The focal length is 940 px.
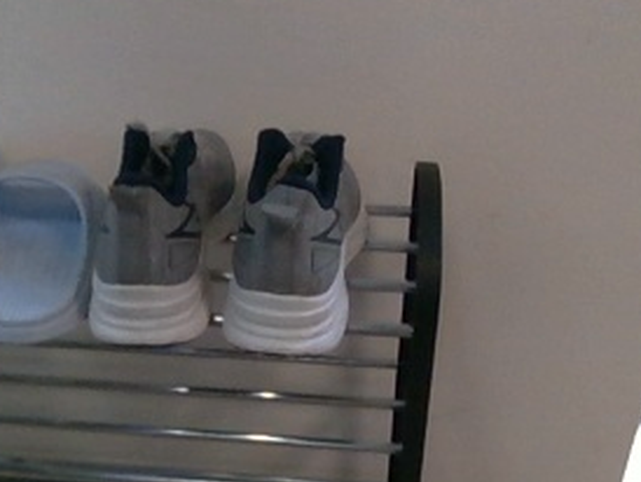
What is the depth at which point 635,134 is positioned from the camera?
2.449 feet

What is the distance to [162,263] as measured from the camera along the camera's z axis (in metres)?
0.627

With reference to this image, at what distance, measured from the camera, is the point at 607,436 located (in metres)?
0.904

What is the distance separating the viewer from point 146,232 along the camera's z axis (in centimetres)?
61.8

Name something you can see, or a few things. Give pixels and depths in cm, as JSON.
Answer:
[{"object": "rack", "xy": [417, 445], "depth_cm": 68.9}]

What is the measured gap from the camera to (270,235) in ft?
2.007

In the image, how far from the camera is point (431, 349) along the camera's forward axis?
0.638 meters

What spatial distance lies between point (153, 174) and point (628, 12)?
0.364 meters

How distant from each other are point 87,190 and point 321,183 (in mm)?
160

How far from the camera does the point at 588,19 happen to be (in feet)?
2.315

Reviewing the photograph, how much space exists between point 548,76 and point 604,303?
0.216 metres

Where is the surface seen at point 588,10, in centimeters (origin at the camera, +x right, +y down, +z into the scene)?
(19.4, -16.6, 70.3)

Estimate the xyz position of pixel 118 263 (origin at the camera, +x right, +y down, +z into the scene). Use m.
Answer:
(-0.138, 0.016, 0.629)

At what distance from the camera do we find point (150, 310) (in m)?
0.634
